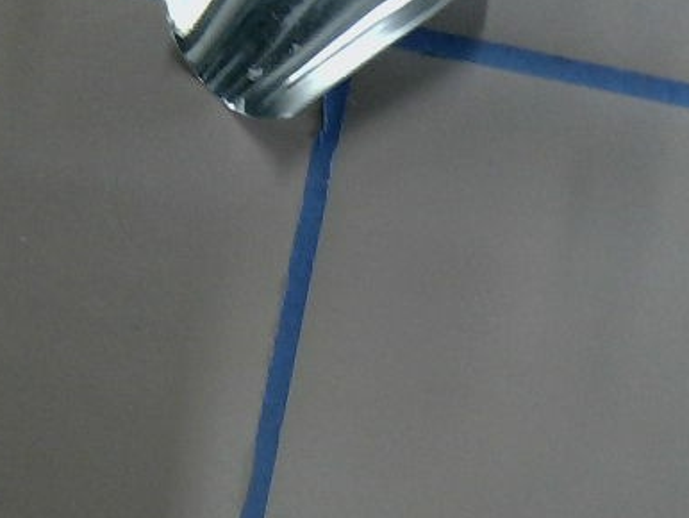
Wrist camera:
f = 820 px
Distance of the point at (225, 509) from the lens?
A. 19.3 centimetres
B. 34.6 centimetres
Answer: B
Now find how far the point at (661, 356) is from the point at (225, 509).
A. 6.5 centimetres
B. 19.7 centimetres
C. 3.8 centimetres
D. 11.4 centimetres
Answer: B
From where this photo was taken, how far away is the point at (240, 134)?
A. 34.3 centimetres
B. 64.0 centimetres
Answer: A
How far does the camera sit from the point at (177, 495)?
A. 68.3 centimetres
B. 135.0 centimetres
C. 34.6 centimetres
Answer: C
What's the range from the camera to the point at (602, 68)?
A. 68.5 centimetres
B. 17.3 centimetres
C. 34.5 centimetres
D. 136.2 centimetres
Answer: C
